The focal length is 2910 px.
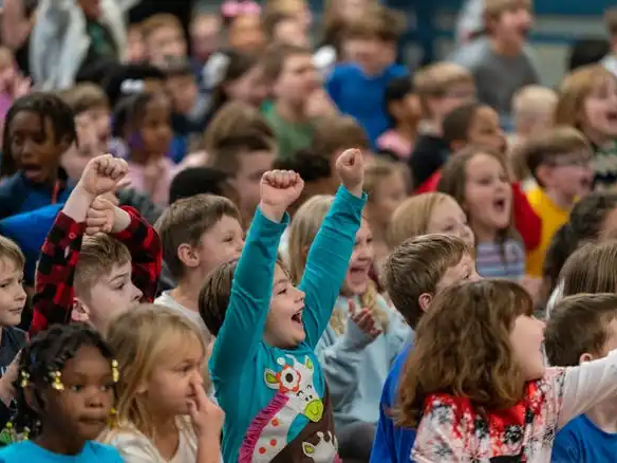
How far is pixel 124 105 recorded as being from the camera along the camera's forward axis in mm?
16921

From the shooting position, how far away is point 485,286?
7856 mm

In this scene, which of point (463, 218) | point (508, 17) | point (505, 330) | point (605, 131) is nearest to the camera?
point (505, 330)

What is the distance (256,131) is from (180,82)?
6470mm

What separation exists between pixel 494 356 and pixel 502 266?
6.13 metres

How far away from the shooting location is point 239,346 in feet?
27.9

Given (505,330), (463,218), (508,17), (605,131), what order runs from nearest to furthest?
(505,330) < (463,218) < (605,131) < (508,17)

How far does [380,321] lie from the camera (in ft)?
35.8

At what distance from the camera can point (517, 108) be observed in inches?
815

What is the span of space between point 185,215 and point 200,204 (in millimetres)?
65

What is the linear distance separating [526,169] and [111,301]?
8049mm

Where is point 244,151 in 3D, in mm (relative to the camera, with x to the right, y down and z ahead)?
(-324, -404, 14729)

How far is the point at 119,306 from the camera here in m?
9.41

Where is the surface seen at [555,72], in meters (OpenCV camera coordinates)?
(2.40, -1.55, 28.25)

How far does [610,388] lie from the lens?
798 cm

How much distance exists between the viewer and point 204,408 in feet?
25.0

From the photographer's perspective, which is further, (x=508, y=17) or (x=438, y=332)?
(x=508, y=17)

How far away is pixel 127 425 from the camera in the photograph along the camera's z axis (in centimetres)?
766

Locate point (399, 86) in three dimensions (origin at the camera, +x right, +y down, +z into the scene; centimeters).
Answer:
(67, -106, 2118)

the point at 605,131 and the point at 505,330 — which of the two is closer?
the point at 505,330

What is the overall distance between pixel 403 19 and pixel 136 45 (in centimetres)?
386

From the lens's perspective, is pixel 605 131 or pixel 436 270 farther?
pixel 605 131

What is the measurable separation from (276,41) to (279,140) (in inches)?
172
